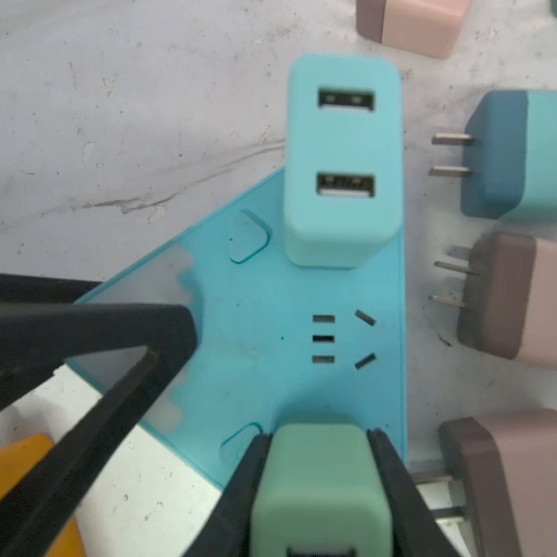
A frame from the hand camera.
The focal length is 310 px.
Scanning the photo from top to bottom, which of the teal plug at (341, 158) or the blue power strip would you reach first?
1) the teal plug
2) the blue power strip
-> 1
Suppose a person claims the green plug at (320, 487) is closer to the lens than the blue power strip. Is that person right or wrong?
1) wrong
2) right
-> 2
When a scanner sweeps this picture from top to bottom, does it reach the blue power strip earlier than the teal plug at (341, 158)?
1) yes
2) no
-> 2
